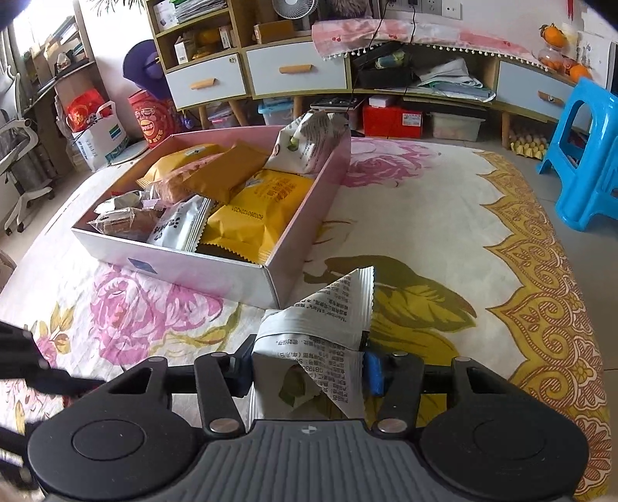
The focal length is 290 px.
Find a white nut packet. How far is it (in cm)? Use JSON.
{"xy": [308, 346], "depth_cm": 10.5}
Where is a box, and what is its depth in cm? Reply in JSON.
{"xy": [391, 121], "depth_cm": 92.8}
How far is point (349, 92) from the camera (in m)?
0.88
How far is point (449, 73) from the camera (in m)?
0.74
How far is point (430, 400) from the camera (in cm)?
13.5
